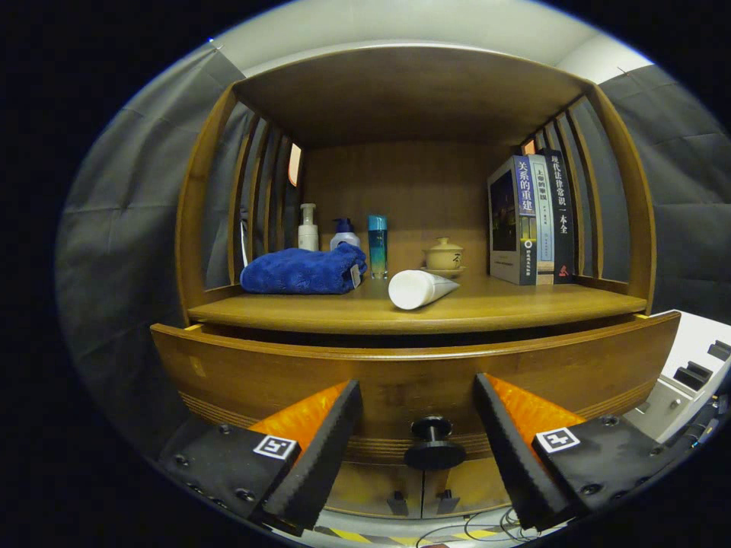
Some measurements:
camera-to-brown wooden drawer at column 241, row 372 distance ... 16.3 cm
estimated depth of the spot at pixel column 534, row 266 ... 32.3 cm
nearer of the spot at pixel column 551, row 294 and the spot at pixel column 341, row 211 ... the spot at pixel column 551, row 294
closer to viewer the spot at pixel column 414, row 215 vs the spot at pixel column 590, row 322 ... the spot at pixel column 590, row 322
